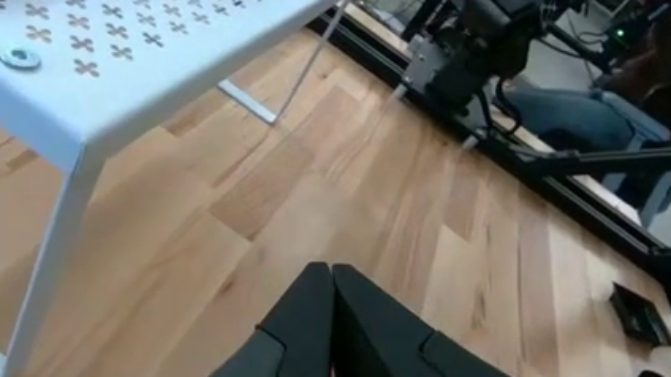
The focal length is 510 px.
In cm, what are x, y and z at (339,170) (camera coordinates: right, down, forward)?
(0.2, -1.6, 46.0)

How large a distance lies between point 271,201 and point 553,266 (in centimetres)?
33.3

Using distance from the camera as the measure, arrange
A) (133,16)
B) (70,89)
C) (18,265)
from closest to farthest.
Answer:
(70,89)
(133,16)
(18,265)

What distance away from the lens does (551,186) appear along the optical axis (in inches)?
26.09

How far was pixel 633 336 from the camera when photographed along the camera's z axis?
54.0 centimetres

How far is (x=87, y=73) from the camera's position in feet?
0.430

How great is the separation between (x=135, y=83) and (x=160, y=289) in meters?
0.167

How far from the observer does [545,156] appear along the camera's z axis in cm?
66.4

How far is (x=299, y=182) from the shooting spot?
415 mm

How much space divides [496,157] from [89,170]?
0.598 meters

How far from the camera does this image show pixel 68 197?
0.129 m

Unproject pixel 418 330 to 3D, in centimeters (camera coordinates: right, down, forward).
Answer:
(1.2, 2.1, 7.5)

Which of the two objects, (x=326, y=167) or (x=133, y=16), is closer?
(x=133, y=16)

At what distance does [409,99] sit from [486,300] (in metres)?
0.298

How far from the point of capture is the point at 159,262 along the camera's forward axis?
28.7 cm

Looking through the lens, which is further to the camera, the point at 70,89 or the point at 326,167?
the point at 326,167

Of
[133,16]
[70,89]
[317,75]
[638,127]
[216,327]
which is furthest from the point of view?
[638,127]

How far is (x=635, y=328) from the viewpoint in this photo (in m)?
0.538

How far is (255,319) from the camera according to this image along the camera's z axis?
0.980 ft

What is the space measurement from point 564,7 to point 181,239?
0.502 meters

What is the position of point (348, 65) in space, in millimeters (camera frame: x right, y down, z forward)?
(15, -150, 635)

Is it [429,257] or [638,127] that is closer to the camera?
[429,257]

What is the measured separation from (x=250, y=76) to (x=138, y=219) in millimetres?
230
